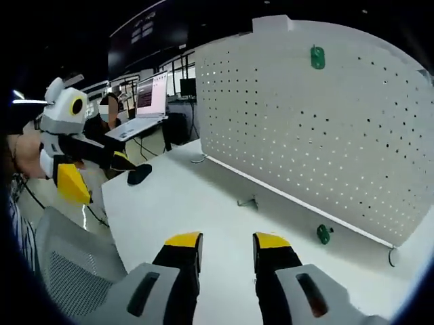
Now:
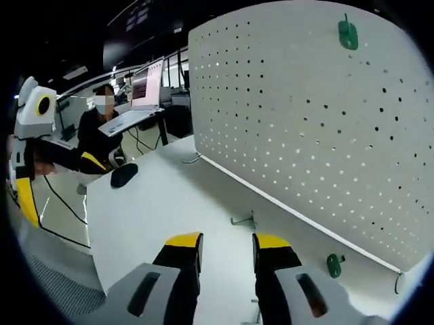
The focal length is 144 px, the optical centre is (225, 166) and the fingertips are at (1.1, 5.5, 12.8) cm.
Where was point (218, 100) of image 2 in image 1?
[222, 110]
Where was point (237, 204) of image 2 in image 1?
[241, 192]
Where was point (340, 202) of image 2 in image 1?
[332, 188]
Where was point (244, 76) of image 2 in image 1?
[243, 92]
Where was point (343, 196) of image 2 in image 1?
[334, 182]
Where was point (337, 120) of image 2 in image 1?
[323, 125]
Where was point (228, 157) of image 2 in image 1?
[231, 156]
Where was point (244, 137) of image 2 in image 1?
[244, 139]
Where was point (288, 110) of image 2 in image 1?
[279, 117]
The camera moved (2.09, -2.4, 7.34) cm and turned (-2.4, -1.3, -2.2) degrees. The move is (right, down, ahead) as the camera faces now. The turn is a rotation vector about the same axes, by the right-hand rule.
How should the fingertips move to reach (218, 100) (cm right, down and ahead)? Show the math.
Same point in image 1: (222, 110)
Lens distortion: small
Corrected for the turn = (222, 110) rotated by (2.4, 1.3, 2.2) degrees = (228, 103)
Shift in x = 228 - 218 = 10 px
Pixels from centre = 228 - 225 = 3 px
Depth = (focal length · move right - pixels from centre · move ahead) / shift = (144 · 2.09 - 3 · 7.34) / 10 = (300.96 - 22.02) / 10 = 278.94 / 10 = 27.9 cm
Right of the camera ≈ -1.5 cm
Down from the camera ≈ -13.8 cm
Offset = (right, down, depth) - fingertips = (-1.5, -13.8, 27.9) - (1.1, 5.5, 12.8) = (-2.6, -19.3, 15.1) cm
Would the fingertips close on that exact spot? no
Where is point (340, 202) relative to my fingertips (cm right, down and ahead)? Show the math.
Same point in image 1: (332, 188)
Lens distortion: too large to triangulate
Estimated depth ≈ 16.7 cm
Right of the camera ≈ 18.1 cm
Down from the camera ≈ 5.8 cm
Offset = (right, down, depth) - fingertips = (18.1, 5.8, 16.7) - (1.1, 5.5, 12.8) = (17.0, 0.3, 3.9) cm
Would the fingertips close on that exact spot? no
